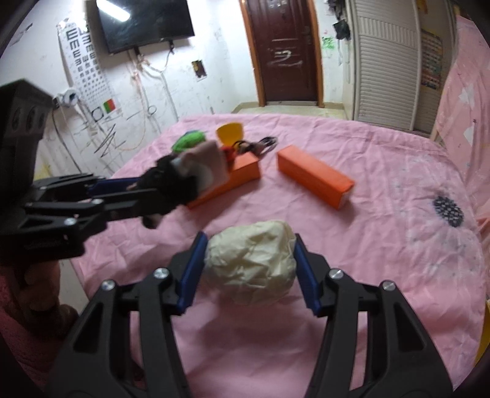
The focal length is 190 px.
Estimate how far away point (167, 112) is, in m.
1.263
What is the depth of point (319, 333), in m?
0.089
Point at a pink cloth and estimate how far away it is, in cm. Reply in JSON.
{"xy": [237, 351], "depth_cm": 8.9}
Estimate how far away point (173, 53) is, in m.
1.144
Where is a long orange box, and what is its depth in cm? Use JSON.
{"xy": [327, 183], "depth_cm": 16.0}
